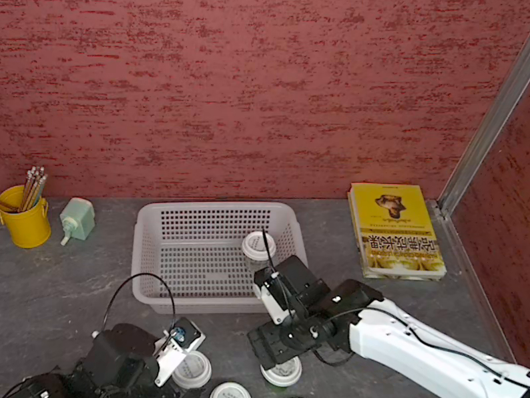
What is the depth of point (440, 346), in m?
0.513
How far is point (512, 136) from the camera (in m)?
1.028
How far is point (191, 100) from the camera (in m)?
1.037
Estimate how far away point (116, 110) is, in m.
1.066
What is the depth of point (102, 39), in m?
0.936
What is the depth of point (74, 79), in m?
1.001
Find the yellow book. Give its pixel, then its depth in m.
(394, 227), 1.145 m
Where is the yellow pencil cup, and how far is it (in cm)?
(29, 228), 110.1 cm
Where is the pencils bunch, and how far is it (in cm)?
(35, 180), 103.6 cm
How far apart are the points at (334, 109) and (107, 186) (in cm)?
58.1
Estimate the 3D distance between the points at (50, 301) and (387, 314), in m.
0.717
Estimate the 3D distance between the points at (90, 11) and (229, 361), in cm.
71.3
